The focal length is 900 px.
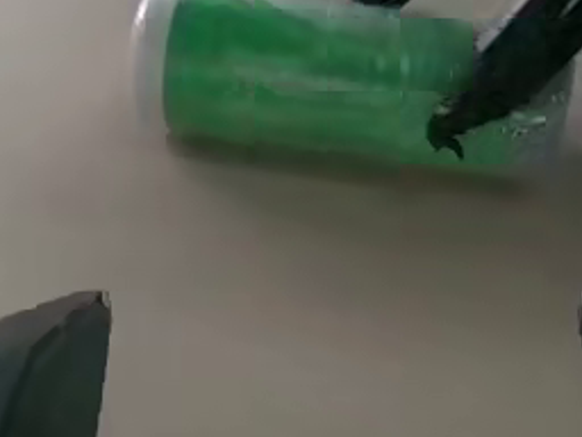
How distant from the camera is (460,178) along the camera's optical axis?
310 millimetres

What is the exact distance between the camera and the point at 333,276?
282 millimetres

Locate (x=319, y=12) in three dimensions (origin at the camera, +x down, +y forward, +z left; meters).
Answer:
(-0.066, 0.292, -0.009)

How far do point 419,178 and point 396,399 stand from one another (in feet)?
0.29

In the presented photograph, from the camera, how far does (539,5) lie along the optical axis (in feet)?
0.87

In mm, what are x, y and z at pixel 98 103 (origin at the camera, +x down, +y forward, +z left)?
(-43, 337, 72)

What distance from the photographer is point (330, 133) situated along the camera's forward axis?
29.0cm

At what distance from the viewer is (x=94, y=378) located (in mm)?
92

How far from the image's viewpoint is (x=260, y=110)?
0.946 feet

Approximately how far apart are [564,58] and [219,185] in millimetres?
117

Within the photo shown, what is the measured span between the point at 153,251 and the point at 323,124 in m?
0.07

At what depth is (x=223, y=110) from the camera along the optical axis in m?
0.29

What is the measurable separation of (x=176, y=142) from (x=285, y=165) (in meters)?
0.04

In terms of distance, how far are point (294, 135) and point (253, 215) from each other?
1.17 inches

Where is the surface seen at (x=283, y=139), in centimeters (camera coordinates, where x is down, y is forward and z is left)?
(-2.5, 29.6, 0.3)

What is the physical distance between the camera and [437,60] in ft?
0.93

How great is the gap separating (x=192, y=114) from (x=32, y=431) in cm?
22.7

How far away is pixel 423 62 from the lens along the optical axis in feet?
0.93
